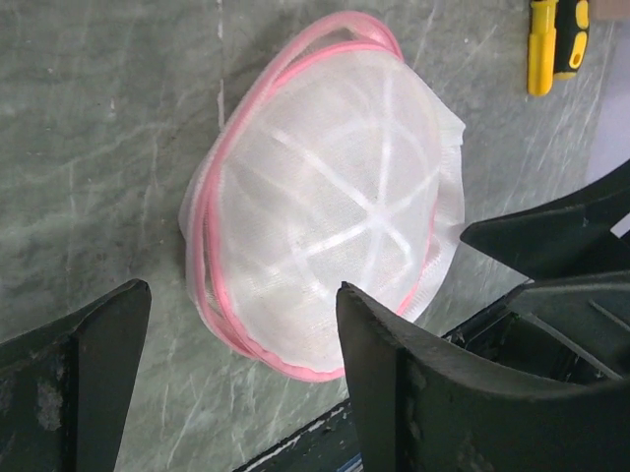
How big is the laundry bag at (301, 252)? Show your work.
Actual span ~ 15.9 cm
Endpoints: (236, 350), (418, 77)
Apparent span = sqrt((418 - 236)**2 + (350 - 77)**2) = 328 px
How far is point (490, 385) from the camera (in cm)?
6.2
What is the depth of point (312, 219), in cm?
18.4
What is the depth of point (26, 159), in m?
0.143
